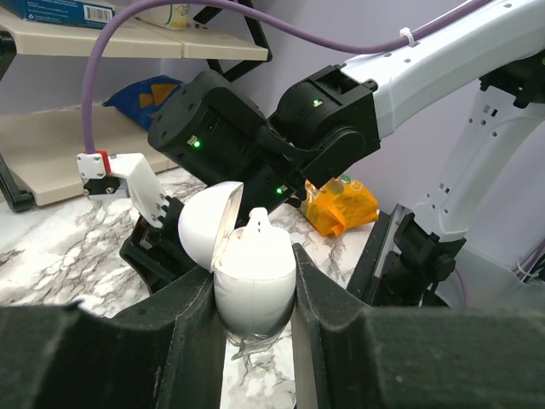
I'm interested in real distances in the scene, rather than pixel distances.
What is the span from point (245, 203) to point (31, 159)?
0.434 meters

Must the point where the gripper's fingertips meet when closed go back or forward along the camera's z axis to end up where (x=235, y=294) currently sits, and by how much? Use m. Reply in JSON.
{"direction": "back", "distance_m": 0.059}

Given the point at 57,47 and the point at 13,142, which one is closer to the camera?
the point at 57,47

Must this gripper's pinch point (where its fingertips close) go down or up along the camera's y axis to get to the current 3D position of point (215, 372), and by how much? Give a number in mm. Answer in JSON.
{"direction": "down", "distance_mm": 34}

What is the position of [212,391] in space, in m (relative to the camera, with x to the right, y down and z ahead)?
(-0.019, 0.056, 0.101)

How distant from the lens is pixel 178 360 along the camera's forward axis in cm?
6.7

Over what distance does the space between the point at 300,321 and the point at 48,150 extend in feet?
2.016

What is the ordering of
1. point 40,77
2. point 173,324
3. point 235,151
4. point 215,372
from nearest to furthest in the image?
point 173,324, point 215,372, point 235,151, point 40,77

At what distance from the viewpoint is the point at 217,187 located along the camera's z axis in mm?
122

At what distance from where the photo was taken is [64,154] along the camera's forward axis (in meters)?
0.549

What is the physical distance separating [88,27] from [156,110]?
285 millimetres

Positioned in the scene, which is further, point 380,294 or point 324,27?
point 324,27

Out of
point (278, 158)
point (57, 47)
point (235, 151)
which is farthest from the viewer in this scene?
point (57, 47)

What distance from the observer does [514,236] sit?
2.324 feet

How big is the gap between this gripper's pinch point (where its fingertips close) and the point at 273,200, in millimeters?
131

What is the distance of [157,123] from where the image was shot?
0.248 meters

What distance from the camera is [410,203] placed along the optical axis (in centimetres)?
79.4

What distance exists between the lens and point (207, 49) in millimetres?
571

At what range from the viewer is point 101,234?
47.2 cm

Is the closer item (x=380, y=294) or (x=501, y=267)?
(x=380, y=294)

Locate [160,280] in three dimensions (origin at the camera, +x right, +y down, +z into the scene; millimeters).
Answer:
(-99, 62, 287)

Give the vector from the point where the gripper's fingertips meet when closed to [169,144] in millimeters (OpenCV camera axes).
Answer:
(-64, -62, 74)

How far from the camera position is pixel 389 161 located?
0.770 meters

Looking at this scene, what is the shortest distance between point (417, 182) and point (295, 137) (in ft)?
1.928

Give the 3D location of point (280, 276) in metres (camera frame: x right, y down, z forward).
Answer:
(0.002, 0.019, 0.091)

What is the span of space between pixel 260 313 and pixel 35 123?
694mm

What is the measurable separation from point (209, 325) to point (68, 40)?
0.433 metres
